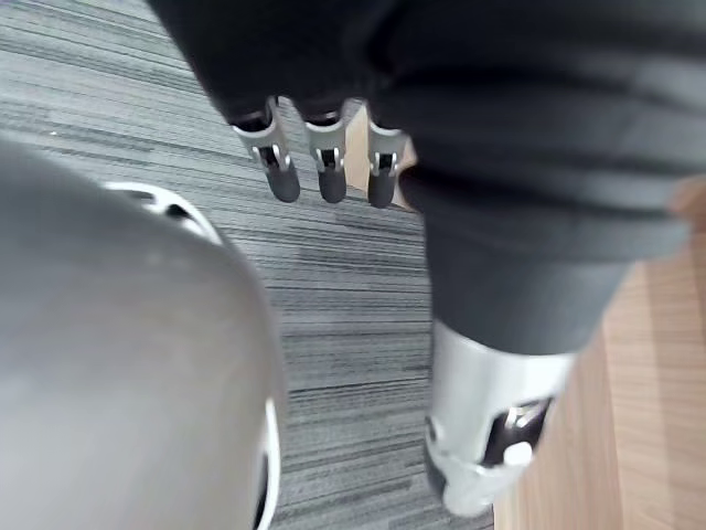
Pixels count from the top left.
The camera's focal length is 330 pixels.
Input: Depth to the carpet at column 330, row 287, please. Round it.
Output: It's roughly 63 centimetres from the lens.
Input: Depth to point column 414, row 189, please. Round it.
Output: Its depth is about 7 centimetres.
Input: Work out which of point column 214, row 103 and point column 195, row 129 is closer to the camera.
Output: Point column 214, row 103, by the look of it.
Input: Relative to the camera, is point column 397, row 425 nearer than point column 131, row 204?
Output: nope
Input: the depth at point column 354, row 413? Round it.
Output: It's about 62 centimetres away.
